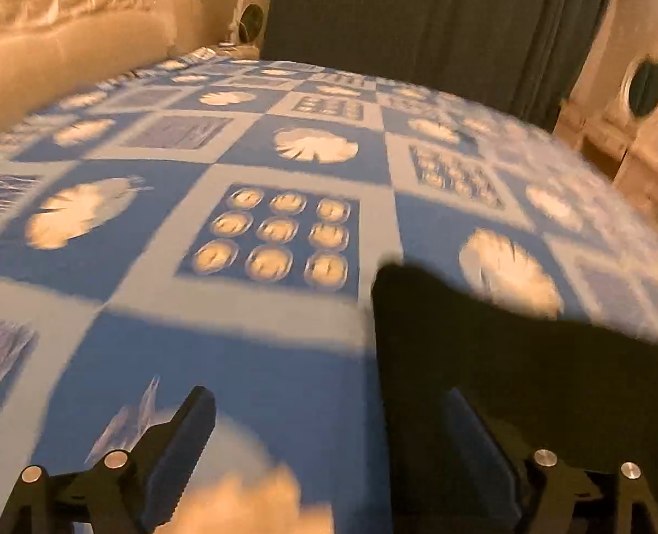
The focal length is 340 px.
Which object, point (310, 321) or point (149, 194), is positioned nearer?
point (310, 321)

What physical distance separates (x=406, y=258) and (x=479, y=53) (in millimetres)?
2819

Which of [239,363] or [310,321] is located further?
[310,321]

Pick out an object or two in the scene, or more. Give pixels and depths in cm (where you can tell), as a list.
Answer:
- black pants (537,366)
- padded cream headboard (17,43)
- blue patterned bedspread (242,355): 19.9 cm
- oval mirror (646,82)

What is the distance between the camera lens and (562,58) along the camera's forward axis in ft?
6.58

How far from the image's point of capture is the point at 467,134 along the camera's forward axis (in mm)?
763

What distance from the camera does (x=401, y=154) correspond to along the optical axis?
52.0 centimetres

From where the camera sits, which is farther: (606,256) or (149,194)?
(606,256)

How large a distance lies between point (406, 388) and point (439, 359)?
0.095 ft

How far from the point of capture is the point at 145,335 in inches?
7.78

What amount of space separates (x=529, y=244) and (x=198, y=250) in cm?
38.7

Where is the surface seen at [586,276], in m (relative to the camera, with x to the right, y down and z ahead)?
(0.348, 0.002, 0.359)

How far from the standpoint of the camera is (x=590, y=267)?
1.251 feet

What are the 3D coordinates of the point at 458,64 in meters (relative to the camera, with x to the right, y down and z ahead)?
(1.036, -1.681, 2.239)

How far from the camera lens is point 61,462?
0.386 feet

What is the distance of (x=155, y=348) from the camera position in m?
0.19

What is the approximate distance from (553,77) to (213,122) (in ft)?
10.11

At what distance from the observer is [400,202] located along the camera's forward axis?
388mm
